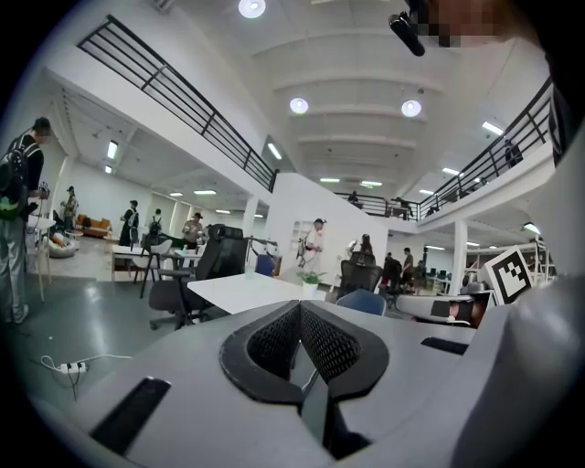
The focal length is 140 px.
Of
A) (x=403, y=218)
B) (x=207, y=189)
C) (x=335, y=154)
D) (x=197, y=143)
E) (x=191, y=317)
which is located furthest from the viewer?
(x=335, y=154)

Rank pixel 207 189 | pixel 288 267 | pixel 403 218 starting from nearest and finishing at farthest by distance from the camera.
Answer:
pixel 288 267 < pixel 207 189 < pixel 403 218

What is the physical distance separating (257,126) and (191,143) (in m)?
2.663

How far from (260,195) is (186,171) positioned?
2313mm

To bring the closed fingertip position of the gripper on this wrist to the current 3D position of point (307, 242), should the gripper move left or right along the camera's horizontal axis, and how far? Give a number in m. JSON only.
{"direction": "right", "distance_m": 0.229}

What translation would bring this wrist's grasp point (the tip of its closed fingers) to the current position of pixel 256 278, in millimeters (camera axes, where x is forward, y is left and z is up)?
(971, 333, -318)

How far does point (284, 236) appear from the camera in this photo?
4.290 metres

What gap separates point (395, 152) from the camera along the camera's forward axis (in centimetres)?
488.3

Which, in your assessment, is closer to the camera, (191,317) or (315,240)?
(191,317)

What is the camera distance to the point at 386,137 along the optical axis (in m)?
4.406

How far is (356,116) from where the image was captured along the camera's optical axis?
398.2 centimetres

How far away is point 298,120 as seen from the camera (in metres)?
4.782

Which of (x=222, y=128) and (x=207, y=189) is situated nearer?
(x=222, y=128)

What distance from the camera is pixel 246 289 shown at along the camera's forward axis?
792mm

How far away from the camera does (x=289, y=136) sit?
5188 mm

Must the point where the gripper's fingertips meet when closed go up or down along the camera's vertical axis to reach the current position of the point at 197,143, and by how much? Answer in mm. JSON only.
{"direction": "up", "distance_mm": 1725}

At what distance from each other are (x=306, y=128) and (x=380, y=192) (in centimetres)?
581.2

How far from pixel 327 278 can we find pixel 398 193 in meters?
7.609

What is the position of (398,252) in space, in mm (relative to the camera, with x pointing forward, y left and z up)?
(5319, -4537, -874)

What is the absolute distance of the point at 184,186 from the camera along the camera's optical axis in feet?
13.682

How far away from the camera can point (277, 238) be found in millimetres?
4358

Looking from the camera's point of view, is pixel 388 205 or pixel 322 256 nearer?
pixel 322 256

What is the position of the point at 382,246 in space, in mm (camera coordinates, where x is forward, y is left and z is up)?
(3527, -2438, -373)

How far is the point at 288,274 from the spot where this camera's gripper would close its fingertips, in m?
1.749

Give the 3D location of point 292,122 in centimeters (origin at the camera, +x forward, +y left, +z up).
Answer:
(490.2, 12.9, 468.2)

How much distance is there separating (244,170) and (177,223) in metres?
5.363

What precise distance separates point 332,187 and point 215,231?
27.983ft
